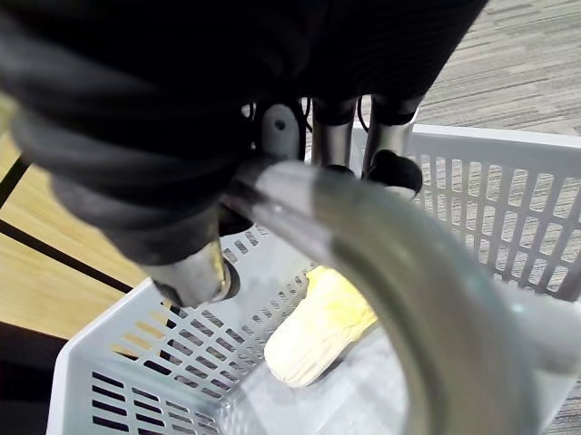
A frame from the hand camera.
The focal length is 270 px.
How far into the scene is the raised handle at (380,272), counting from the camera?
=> Close to 0.068 metres.
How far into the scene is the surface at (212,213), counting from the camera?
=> Close to 0.075 metres.
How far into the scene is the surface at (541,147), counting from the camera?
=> Close to 0.164 metres.
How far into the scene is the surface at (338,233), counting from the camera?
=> Close to 0.069 metres.
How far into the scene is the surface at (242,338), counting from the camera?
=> Close to 0.314 metres.
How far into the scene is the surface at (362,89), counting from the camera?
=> Close to 0.078 metres.
